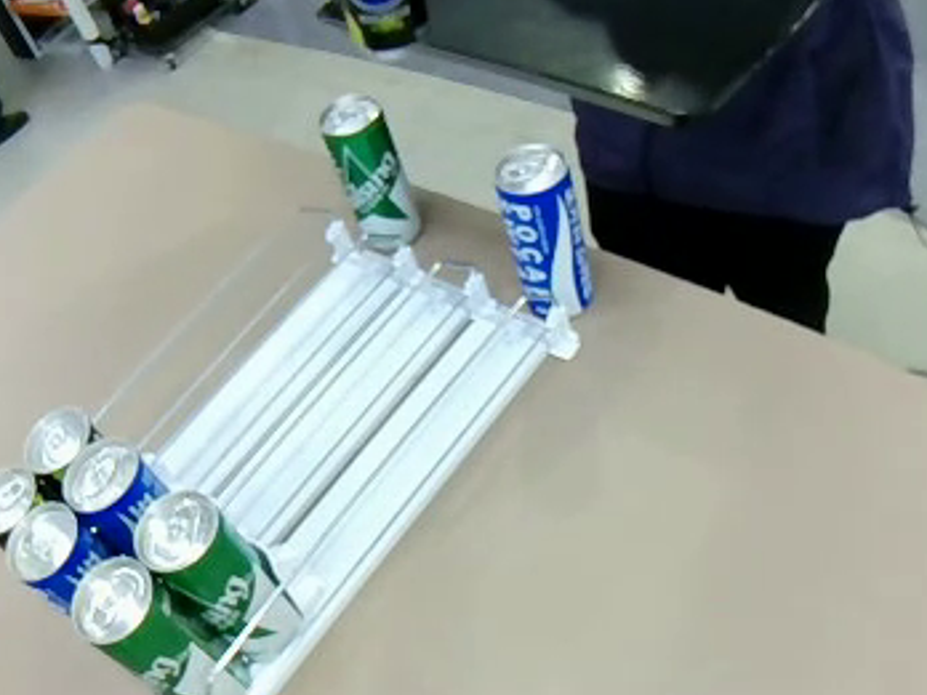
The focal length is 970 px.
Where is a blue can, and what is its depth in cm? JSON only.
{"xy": [534, 179], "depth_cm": 62.2}
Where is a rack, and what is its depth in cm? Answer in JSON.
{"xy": [326, 419], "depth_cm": 70.9}
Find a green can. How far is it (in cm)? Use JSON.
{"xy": [355, 129], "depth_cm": 70.0}
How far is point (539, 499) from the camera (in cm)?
64.0
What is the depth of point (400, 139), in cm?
228.8
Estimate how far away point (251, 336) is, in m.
0.779
